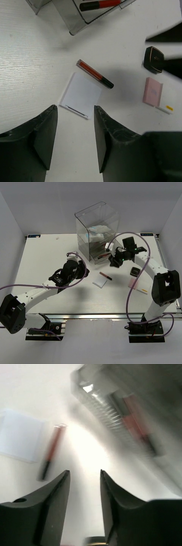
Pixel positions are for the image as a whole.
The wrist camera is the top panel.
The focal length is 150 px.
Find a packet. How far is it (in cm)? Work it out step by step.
Position in the image: (81, 95)
Edge pixels: (74, 112), (89, 80)
Apparent span = √((89 - 74)² + (112 - 80)²) = 35 px
True span ≈ 7.6 cm
Distance from the camera = focal length · true span / apparent span = 150 · 7.6 / 35 = 32.6 cm
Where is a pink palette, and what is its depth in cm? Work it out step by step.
Position in the image: (152, 91)
Edge pixels: (150, 105), (155, 80)
Apparent span = √((155 - 150)² + (105 - 80)²) = 25 px
True span ≈ 7.7 cm
Distance from the camera = focal length · true span / apparent span = 150 · 7.7 / 25 = 46.2 cm
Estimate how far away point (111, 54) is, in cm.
37.3
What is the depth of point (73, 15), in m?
0.22
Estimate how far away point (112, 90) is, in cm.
36.8
